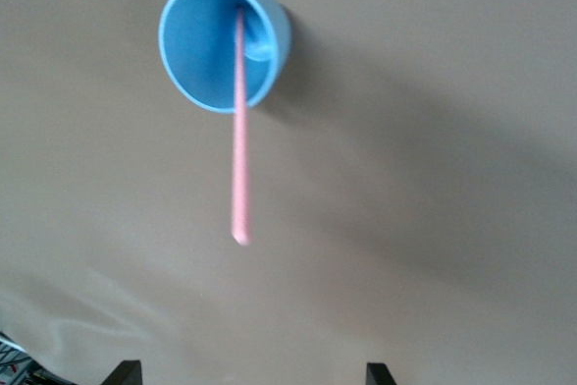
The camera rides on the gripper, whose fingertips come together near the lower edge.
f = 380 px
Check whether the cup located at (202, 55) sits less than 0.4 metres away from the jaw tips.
yes
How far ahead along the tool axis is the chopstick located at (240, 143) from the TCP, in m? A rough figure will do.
Still 0.09 metres.
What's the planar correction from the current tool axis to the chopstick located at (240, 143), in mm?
Move the gripper 15 millimetres to the left and 107 millimetres up.
